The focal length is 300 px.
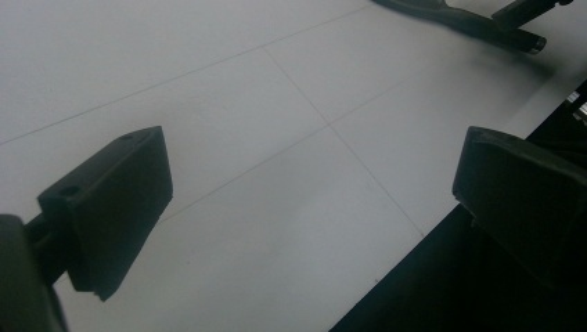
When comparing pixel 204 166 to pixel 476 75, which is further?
pixel 476 75

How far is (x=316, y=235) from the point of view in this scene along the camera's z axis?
19.3cm

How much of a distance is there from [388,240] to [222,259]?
0.360 feet

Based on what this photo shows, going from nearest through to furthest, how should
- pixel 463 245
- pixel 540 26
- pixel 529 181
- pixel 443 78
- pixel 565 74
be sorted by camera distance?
1. pixel 529 181
2. pixel 463 245
3. pixel 443 78
4. pixel 565 74
5. pixel 540 26

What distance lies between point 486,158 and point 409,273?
14.5cm

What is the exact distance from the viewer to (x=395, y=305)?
187mm

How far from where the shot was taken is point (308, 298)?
0.175m

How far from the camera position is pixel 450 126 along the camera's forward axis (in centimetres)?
26.3

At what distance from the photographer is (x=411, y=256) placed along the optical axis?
202 mm

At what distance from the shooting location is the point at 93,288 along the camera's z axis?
61mm

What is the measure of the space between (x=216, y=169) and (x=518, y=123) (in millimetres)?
283

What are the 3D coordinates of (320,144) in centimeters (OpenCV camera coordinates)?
(2.1, -1.6, 22.5)

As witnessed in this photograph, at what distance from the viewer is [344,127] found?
0.778 ft

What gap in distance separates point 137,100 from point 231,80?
6.9 cm

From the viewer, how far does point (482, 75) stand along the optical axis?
0.304m

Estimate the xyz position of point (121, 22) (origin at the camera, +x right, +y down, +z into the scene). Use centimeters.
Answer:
(-13.7, -11.4, 23.7)

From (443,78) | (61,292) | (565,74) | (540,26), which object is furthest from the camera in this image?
(540,26)

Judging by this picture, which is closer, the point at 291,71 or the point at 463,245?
the point at 463,245

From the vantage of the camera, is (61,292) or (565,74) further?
(565,74)

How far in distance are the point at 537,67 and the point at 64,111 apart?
452 millimetres

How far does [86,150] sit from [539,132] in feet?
1.247

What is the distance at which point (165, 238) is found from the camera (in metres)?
0.172

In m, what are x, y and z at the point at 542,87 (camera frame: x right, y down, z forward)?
(0.267, -0.083, 0.318)
